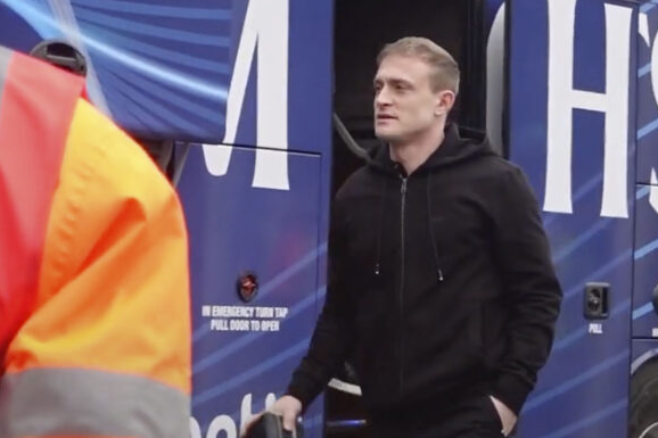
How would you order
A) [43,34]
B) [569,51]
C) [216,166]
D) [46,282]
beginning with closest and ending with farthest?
[46,282]
[43,34]
[216,166]
[569,51]

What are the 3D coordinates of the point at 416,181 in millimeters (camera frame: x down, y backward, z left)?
(-102, -5793, -238)

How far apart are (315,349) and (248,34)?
134 cm

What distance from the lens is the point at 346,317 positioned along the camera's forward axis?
19.3ft

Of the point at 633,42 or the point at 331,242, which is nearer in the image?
the point at 331,242

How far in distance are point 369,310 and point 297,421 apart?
0.40 m

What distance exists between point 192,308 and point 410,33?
1.96 m

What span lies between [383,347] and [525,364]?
0.40 meters

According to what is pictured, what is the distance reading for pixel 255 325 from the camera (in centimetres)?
678

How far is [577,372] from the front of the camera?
8022 mm

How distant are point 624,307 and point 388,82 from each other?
8.97 feet

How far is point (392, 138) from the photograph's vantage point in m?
5.77

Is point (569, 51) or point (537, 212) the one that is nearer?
point (537, 212)

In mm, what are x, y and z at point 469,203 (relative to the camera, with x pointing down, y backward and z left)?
(-43, -5700, -377)

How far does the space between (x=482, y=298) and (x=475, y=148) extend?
1.47 ft

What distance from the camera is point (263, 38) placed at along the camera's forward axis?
6.80 metres

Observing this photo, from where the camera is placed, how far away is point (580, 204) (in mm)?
8020

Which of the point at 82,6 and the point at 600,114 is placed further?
the point at 600,114

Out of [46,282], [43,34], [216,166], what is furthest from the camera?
[216,166]

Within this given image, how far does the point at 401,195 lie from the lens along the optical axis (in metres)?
5.80

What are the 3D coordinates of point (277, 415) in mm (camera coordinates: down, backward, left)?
(507, -5478, 133)

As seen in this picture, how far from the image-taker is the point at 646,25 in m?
8.38

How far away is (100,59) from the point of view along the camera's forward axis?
5.66 meters
